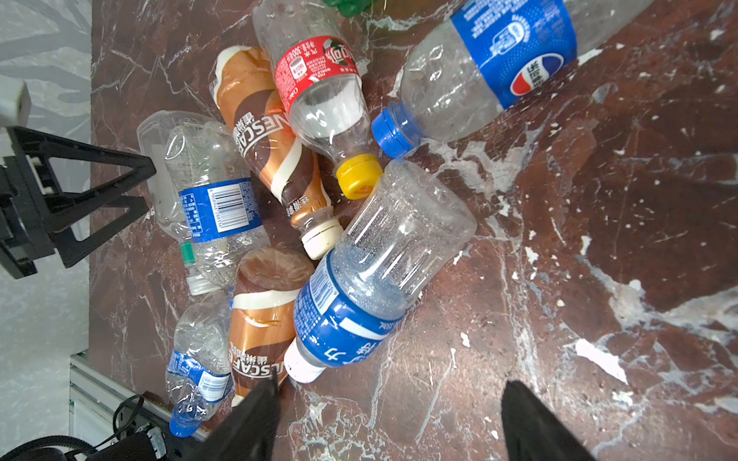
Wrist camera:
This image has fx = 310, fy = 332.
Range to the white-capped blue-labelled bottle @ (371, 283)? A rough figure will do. The white-capped blue-labelled bottle @ (371, 283) sits 173 mm from the camera.
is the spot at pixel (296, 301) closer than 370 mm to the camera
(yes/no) Yes
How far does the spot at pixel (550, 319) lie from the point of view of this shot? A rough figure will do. The spot at pixel (550, 319) has a depth from the camera of 178 mm.
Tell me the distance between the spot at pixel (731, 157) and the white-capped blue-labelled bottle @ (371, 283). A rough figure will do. The vector from the spot at pixel (731, 157) to the white-capped blue-labelled bottle @ (371, 283) has a length of 182 mm.
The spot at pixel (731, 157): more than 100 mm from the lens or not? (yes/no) Yes
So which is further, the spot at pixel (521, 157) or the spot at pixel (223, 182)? Of the pair the spot at pixel (521, 157) and the spot at pixel (223, 182), the one farther out is the spot at pixel (223, 182).
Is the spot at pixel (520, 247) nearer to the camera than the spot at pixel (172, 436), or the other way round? Of the spot at pixel (172, 436) and the spot at pixel (520, 247), the one in front from the camera's view is the spot at pixel (520, 247).
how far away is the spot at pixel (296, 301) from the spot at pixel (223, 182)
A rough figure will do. The segment joining the spot at pixel (223, 182) and the spot at pixel (296, 301) has a length of 116 mm.
